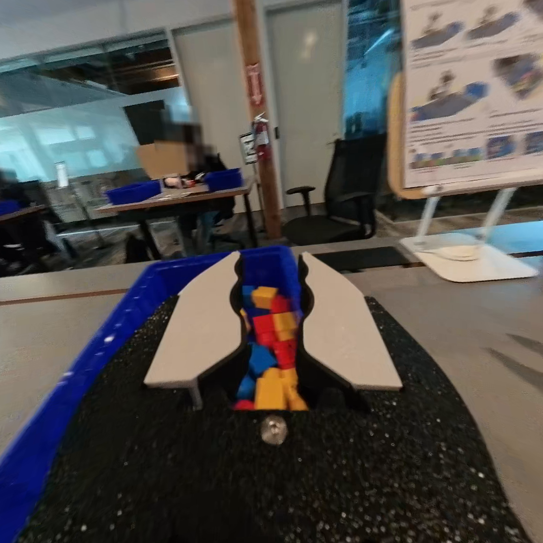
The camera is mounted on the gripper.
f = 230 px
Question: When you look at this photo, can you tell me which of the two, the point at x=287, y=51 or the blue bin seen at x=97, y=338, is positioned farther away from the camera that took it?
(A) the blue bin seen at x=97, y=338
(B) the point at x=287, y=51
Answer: (B)

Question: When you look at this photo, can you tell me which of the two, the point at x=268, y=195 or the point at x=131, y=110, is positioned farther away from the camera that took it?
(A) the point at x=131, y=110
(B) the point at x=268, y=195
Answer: (B)

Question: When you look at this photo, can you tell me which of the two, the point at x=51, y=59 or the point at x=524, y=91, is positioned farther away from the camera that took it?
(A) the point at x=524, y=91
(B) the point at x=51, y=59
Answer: (B)

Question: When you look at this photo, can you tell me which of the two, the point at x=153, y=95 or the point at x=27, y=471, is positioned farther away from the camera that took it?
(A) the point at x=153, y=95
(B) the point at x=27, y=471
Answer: (A)

